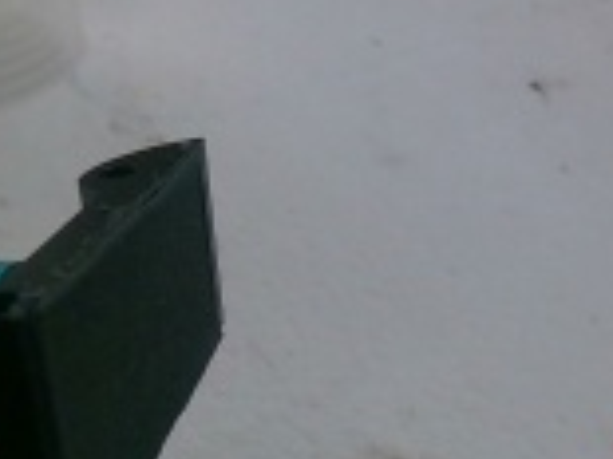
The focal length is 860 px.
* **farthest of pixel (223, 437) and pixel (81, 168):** pixel (81, 168)
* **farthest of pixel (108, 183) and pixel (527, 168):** pixel (527, 168)
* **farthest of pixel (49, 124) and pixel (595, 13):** pixel (595, 13)
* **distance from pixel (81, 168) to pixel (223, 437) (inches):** 4
